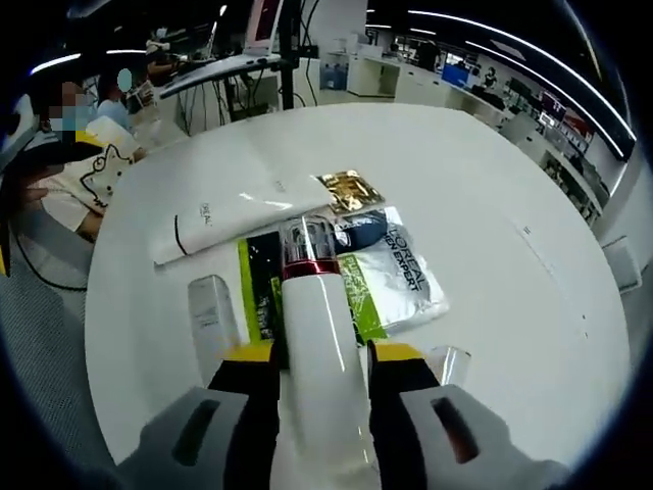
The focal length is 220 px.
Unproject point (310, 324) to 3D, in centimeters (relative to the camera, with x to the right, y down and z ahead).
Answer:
(-0.7, 4.2, 11.1)

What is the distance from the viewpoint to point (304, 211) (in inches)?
8.24

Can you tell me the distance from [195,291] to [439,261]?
21.1cm

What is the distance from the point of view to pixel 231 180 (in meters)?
0.253

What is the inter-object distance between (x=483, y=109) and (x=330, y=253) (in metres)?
2.784

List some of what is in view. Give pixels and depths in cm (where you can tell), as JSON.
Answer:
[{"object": "white bottle", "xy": [318, 347], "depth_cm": 10.3}, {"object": "white round table", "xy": [510, 204]}, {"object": "small white box", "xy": [214, 316], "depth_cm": 12.0}, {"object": "white tube", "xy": [235, 219], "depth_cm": 18.1}, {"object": "green-and-white sachet", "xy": [393, 281], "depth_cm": 17.1}]

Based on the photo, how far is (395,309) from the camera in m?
0.157

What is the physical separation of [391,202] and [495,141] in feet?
1.978

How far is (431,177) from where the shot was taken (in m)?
0.276

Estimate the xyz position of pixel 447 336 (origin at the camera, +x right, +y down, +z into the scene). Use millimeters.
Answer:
(102, 74, 145)

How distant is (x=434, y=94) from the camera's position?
1.722m

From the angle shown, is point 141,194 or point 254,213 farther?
point 141,194

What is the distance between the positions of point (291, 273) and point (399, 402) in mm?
96

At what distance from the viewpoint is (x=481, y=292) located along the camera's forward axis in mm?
168

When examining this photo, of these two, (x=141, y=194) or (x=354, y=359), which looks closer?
(x=354, y=359)

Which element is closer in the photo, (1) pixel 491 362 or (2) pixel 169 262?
(1) pixel 491 362

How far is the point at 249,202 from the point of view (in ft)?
0.632

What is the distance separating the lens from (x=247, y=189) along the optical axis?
24.0cm
